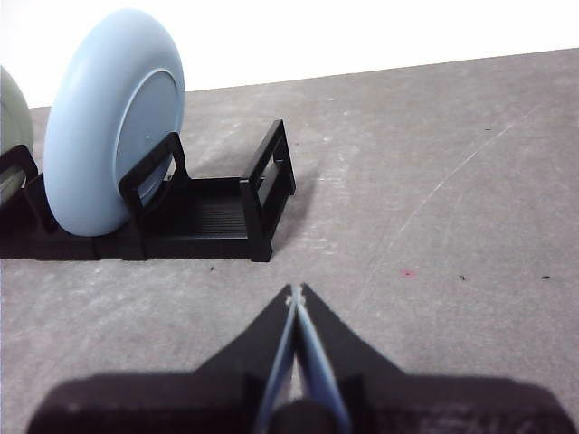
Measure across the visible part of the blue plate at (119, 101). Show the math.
Physical size ≈ 17.2 cm
Edge pixels: (55, 216), (163, 28)
Size in the image = √((163 - 55)² + (216 - 28)²) = 217 px
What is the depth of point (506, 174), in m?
0.39
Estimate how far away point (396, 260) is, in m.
0.32
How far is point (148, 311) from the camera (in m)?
0.31
